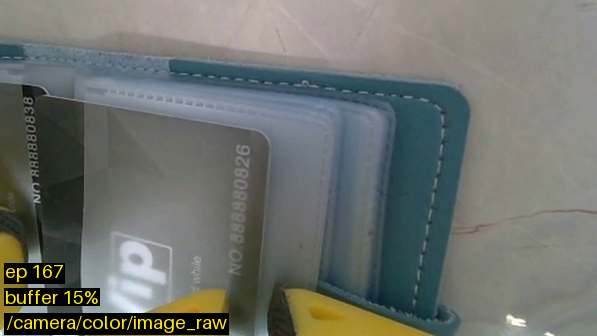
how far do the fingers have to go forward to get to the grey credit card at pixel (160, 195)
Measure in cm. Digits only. 1.1
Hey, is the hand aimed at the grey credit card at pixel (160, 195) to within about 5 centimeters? Yes
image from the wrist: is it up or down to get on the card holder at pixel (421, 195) up
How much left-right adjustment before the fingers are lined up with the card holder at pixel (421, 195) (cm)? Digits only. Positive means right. 2.9
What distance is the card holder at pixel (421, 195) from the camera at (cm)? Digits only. 8.2
